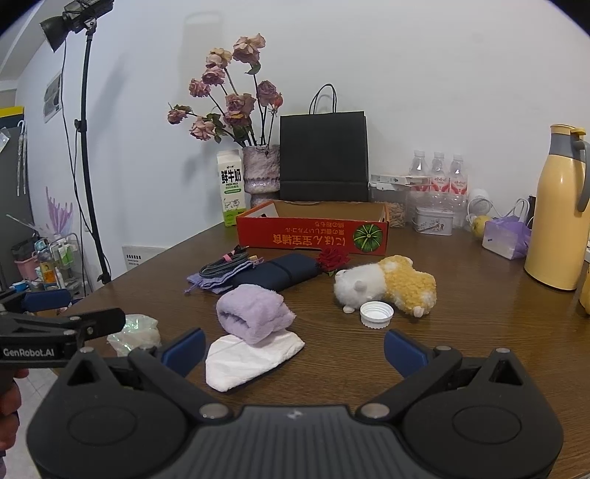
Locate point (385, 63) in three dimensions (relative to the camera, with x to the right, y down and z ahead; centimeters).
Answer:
(27.6, -62.5, 64.1)

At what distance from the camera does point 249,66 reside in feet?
2.499

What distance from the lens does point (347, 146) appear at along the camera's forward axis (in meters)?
0.681

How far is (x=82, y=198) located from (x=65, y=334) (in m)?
1.711

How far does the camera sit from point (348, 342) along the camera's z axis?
0.962 ft

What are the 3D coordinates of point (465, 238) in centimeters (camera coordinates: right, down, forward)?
(45.5, -7.4, 63.6)

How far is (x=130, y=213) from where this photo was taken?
1175mm

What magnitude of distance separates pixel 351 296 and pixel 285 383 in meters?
0.143

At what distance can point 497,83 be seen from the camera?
535 millimetres

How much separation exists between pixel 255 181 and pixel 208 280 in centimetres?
46.0

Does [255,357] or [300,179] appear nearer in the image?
[255,357]

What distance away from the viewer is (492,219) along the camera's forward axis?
52.8 centimetres

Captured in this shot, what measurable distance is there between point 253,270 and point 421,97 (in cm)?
72.4

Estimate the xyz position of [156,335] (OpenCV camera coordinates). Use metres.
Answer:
(-0.147, 0.073, 0.256)

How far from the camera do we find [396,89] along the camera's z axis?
0.667 meters

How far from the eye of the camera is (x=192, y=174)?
3.246ft

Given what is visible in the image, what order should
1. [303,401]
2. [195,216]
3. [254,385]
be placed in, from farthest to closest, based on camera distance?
[195,216] > [254,385] > [303,401]

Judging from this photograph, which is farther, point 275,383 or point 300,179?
point 300,179

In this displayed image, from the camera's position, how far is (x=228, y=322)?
0.301m

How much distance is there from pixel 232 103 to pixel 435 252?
0.628m

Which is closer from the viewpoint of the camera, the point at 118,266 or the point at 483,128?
the point at 483,128

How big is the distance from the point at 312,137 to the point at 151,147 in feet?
2.475

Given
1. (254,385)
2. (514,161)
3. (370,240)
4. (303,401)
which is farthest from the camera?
(514,161)
